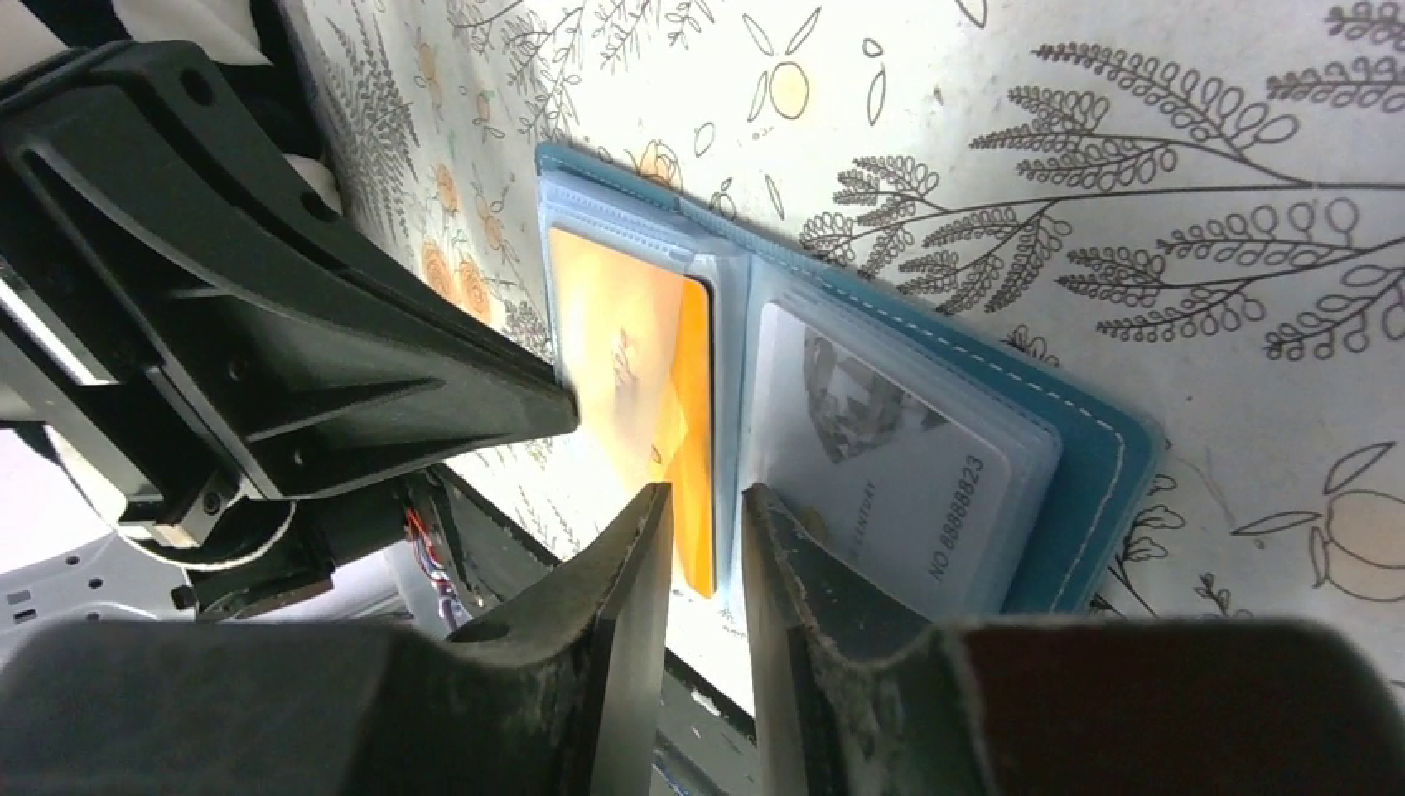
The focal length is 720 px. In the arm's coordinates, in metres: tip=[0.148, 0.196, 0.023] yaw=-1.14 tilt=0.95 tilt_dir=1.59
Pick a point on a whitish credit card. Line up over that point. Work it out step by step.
Whitish credit card: pixel (890, 480)
Spot straight below the gripper: (727, 483)
Error right in the image ≈ 0.039 m
Error up in the image ≈ 0.022 m
Image right, in the arm's axes = (cos(yaw), sin(yaw)) = (cos(-1.14), sin(-1.14)) = (0.418, -0.909)
Image up, in the arm's axes = (-sin(yaw), cos(yaw)) = (0.909, 0.418)
Move = error right · image right + error up · image up = 0.039 · (0.418, -0.909) + 0.022 · (0.909, 0.418) = (0.036, -0.026) m
New position = tip + move = (0.148, 0.196) + (0.036, -0.026) = (0.184, 0.170) m
Length of the move = √(0.036² + (-0.026)²) = 0.044 m
Already lined up (within 0.02 m)? 0.044 ≥ 0.02, so no
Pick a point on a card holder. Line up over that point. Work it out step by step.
Card holder: pixel (1086, 443)
Spot straight below the gripper: (727, 483)
Error right in the image ≈ 0.062 m
Error up in the image ≈ 0.037 m
Image right, in the arm's axes = (cos(yaw), sin(yaw)) = (cos(-1.14), sin(-1.14)) = (0.418, -0.909)
Image up, in the arm's axes = (-sin(yaw), cos(yaw)) = (0.909, 0.418)
Move = error right · image right + error up · image up = 0.062 · (0.418, -0.909) + 0.037 · (0.909, 0.418) = (0.060, -0.041) m
New position = tip + move = (0.148, 0.196) + (0.060, -0.041) = (0.208, 0.155) m
Length of the move = √(0.060² + (-0.041)²) = 0.073 m
Already lined up (within 0.02 m)? 0.073 ≥ 0.02, so no
